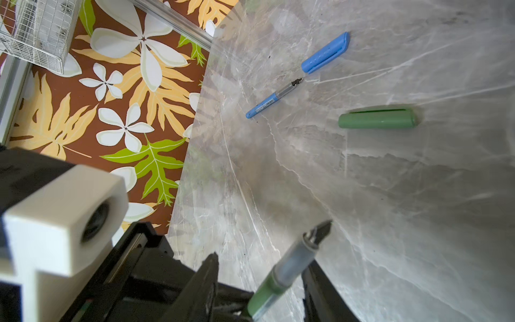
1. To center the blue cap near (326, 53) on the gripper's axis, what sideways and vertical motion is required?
Right by 7.8 cm; up by 9.8 cm.
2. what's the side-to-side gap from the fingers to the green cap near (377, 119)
Right by 10.0 cm.
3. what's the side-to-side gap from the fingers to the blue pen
Right by 2.5 cm.
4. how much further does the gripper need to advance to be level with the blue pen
Approximately 21.8 cm.
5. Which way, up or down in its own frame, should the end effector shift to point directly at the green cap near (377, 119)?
Up.
